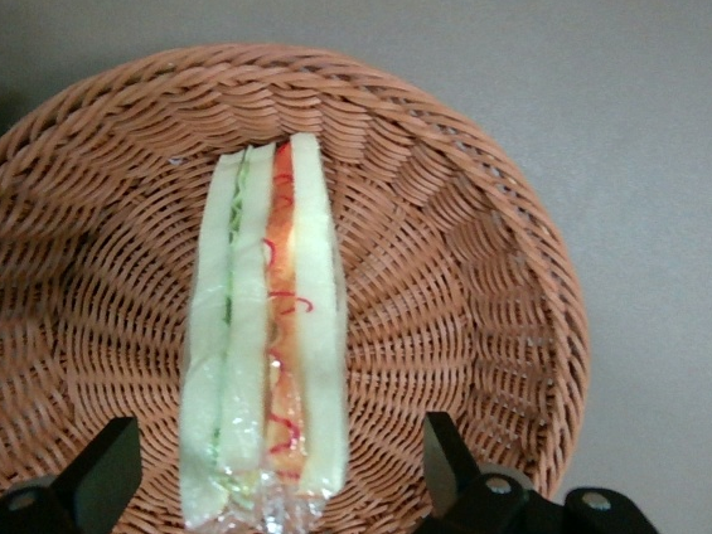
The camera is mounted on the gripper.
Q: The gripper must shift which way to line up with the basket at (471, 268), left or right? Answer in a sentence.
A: From the hand's current position, the basket is to the right.
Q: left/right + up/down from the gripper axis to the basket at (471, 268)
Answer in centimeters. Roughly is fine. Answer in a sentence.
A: To center the basket at (471, 268) on the tool axis, the gripper moves 7 centimetres to the right and 4 centimetres up.
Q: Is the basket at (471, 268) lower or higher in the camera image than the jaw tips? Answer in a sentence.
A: The basket at (471, 268) is higher in the camera image.
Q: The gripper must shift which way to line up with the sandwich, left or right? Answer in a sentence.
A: From the hand's current position, the sandwich is to the left.
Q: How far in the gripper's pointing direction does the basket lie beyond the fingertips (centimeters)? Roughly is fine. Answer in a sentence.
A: The basket lies ahead of the gripper tips, along the gripper axis, by 8 centimetres.
